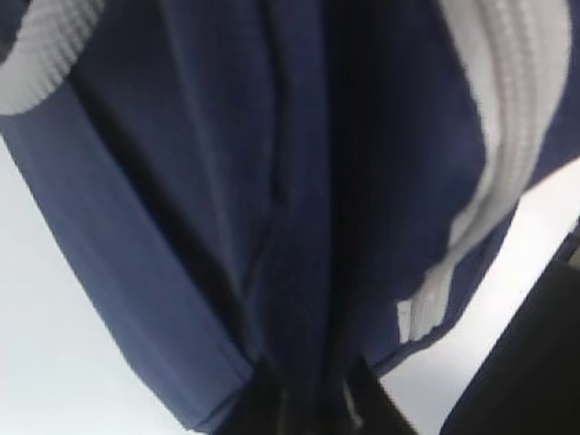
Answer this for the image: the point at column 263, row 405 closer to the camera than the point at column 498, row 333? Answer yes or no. Yes.
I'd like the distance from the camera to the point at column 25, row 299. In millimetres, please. 303 millimetres.
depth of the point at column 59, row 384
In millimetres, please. 303 millimetres.
